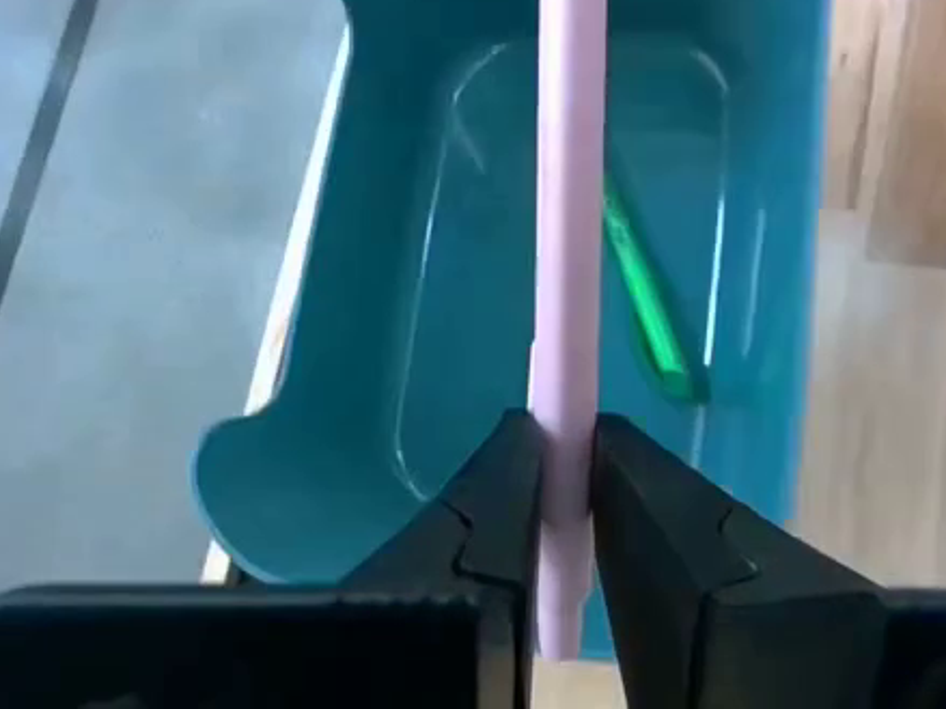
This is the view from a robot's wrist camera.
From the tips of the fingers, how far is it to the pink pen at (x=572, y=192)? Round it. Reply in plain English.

Around 4 centimetres to the pink pen at (x=572, y=192).

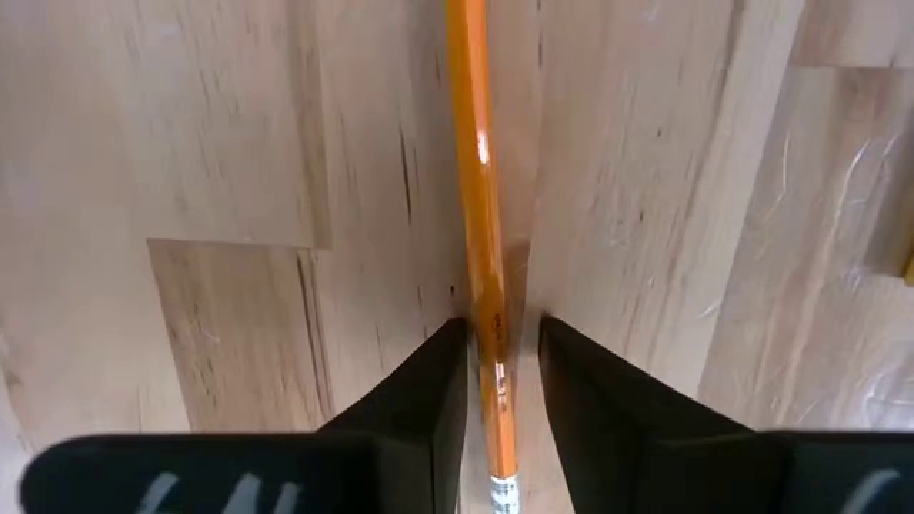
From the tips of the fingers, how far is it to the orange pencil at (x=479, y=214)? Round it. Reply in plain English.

Around 3 centimetres to the orange pencil at (x=479, y=214).

